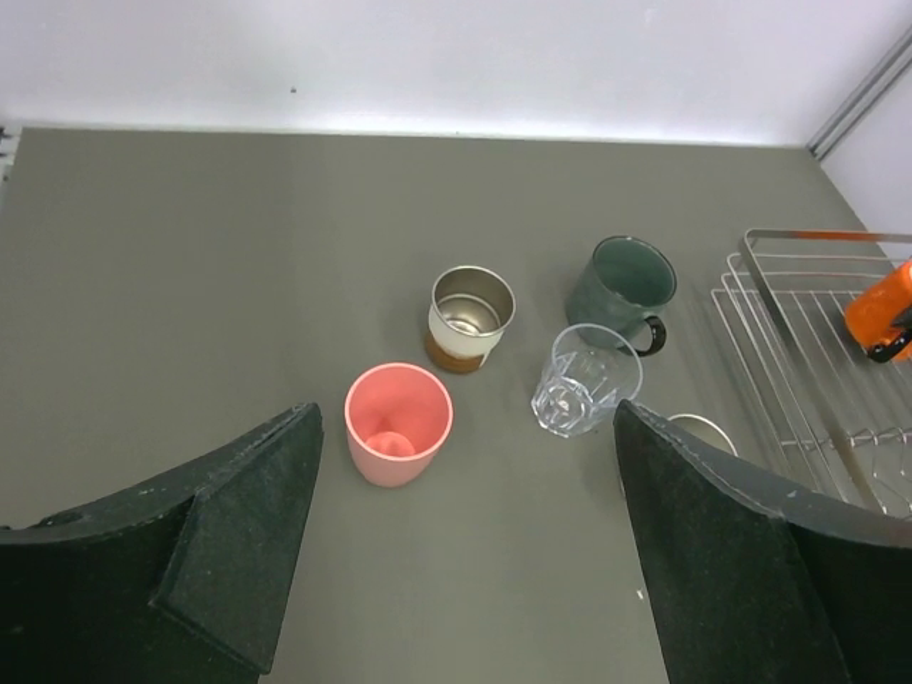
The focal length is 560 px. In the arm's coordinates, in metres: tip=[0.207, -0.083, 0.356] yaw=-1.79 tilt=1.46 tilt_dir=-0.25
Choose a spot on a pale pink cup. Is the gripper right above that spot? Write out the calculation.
Pale pink cup: pixel (396, 405)
Where the gripper would land: (379, 607)
Gap right in the picture ≈ -0.002 m
Gap up in the picture ≈ 0.151 m
Picture right, in the arm's axes = (cos(yaw), sin(yaw)) = (cos(-1.79), sin(-1.79)) = (-0.217, -0.976)
Picture up, in the arm's axes = (-sin(yaw), cos(yaw)) = (0.976, -0.217)
Move = gap right * picture right + gap up * picture up = -0.002 * (-0.217, -0.976) + 0.151 * (0.976, -0.217) = (0.148, -0.031) m
New position = tip + move = (0.207, -0.083) + (0.148, -0.031) = (0.355, -0.114) m
Distance to move = sqrt(0.148^2 + (-0.031)^2) = 0.151 m
Lined up (within 0.02 m)? 0.151 >= 0.02, so no
